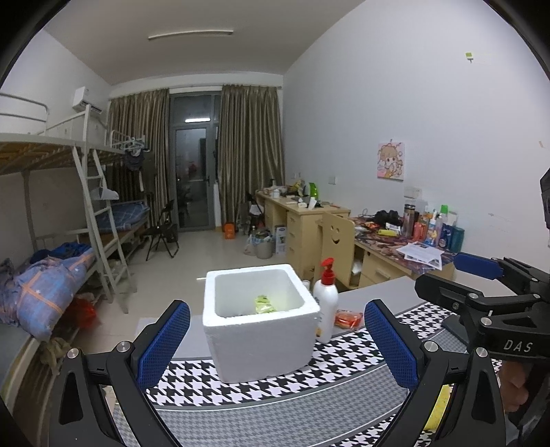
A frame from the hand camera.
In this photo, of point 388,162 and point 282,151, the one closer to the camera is point 388,162.
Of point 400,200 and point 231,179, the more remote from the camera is point 231,179.
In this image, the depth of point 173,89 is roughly 2.78 meters.
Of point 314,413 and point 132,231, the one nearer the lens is point 314,413.
